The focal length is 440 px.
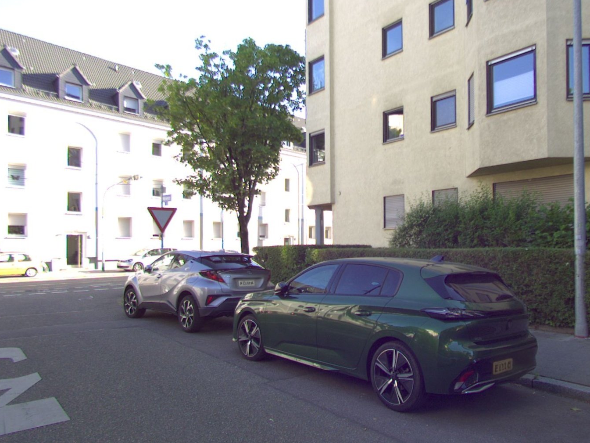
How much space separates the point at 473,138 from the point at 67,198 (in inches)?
1115

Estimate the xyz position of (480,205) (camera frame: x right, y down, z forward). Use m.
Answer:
(4.94, -0.41, 11.20)

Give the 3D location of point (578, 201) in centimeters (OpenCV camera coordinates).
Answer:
(515, -36, 749)

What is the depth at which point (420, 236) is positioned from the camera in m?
11.3

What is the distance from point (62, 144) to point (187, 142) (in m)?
17.4

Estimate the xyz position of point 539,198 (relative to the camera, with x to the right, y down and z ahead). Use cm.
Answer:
(514, -48, 875)

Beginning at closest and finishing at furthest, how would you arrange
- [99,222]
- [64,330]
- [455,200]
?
[64,330]
[455,200]
[99,222]

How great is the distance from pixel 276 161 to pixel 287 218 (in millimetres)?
24738

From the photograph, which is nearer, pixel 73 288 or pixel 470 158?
pixel 470 158

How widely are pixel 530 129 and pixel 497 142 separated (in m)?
0.77

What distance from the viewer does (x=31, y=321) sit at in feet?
32.7

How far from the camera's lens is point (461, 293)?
3905mm

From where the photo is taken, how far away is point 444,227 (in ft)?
32.6

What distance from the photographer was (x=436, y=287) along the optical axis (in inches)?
157

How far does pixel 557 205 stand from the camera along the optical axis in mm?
9643

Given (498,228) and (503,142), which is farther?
(503,142)

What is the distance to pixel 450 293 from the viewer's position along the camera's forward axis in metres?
3.94

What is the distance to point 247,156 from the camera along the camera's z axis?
19147mm

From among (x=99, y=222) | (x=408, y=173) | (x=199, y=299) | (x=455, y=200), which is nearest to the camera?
(x=199, y=299)

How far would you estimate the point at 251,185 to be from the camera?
66.7ft

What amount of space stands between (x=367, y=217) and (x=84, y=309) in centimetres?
868

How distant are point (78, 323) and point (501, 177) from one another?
10.4 m

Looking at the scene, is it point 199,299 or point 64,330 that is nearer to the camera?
point 199,299
